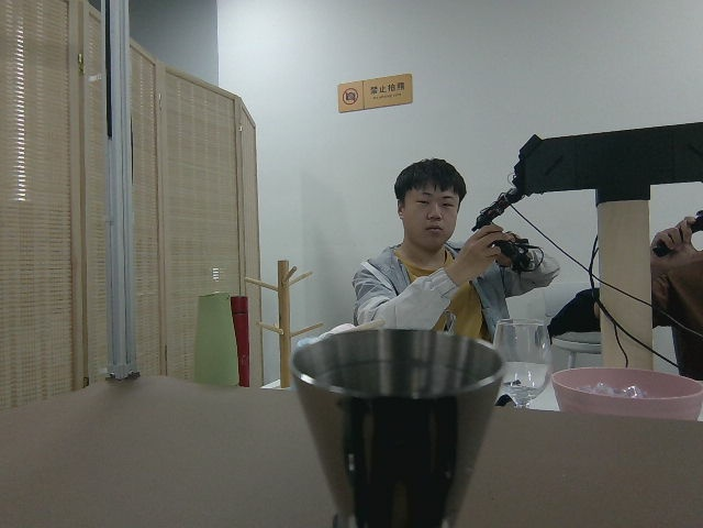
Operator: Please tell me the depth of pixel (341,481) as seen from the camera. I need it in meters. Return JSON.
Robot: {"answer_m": 0.163}
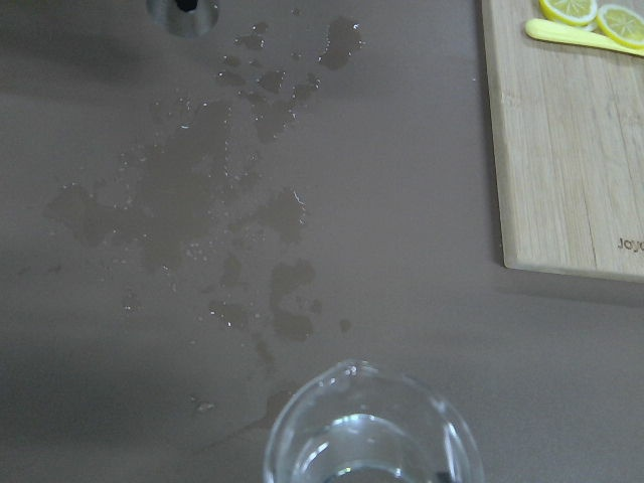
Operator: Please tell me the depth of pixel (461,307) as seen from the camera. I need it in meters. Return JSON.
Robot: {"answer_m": 0.335}
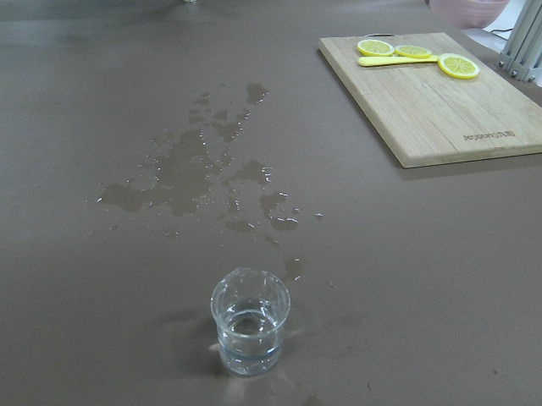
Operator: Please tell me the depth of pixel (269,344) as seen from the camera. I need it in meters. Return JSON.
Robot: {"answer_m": 0.255}
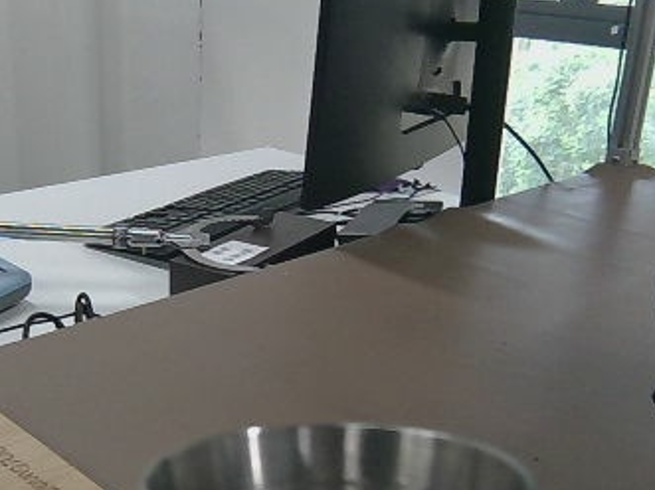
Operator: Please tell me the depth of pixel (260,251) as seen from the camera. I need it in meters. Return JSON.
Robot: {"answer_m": 0.998}
